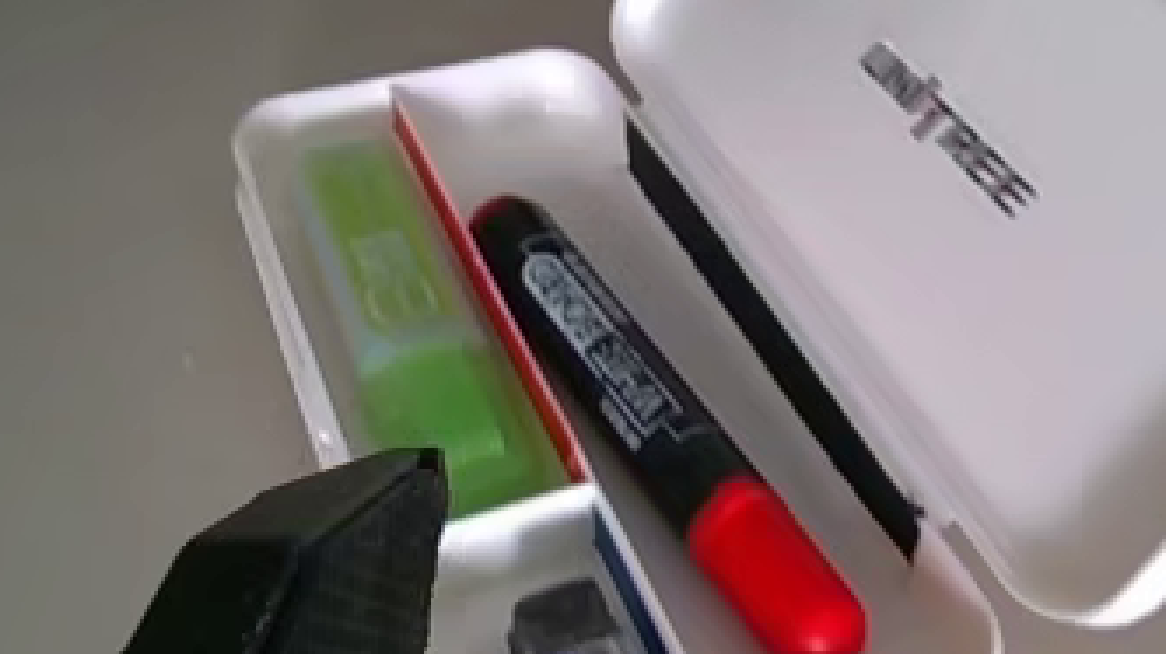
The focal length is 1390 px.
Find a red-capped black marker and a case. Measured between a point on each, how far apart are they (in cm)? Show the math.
Red-capped black marker: at (751, 543), depth ≈ 22.2 cm
Case: at (982, 218), depth ≈ 24.0 cm
Difference in the image plane ≈ 6.7 cm
Depth difference = 24.0 − 22.2 = 1.8 cm
Total distance = √(difference in the image plane² + depth difference²) = √(6.7² + 1.8²) = 6.9 cm
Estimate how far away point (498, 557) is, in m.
0.229
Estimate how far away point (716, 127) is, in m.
0.297
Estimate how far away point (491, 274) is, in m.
0.271
